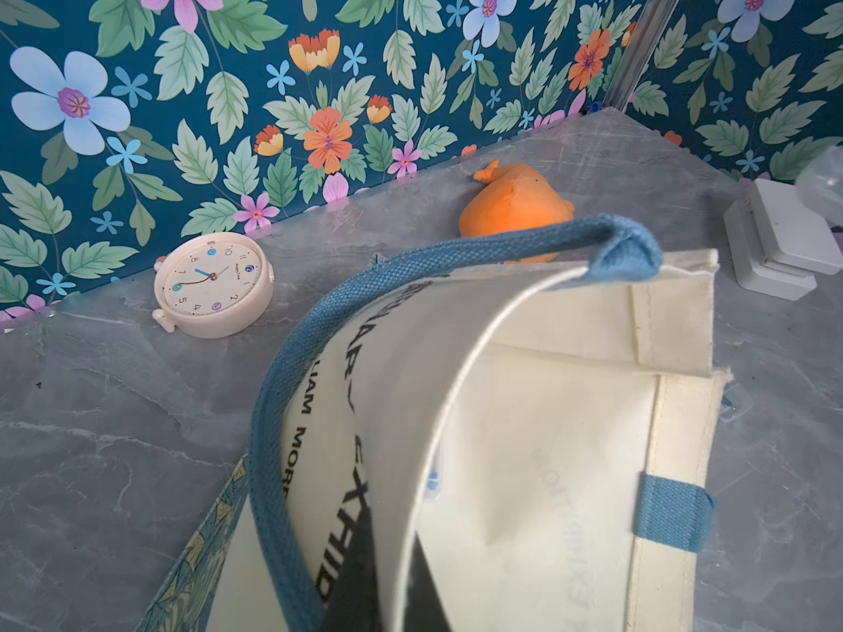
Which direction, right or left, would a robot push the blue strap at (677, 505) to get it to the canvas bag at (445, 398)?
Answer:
Left.
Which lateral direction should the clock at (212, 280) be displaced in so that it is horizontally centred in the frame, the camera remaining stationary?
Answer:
Right.
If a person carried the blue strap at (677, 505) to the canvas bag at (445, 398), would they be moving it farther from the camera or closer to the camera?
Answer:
Closer.
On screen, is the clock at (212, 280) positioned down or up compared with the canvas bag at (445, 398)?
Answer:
Up.
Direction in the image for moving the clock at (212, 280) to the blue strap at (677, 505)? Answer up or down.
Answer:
Down.
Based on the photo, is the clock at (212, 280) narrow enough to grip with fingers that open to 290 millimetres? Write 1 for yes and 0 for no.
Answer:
1
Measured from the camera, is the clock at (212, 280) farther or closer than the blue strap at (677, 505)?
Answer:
Farther.
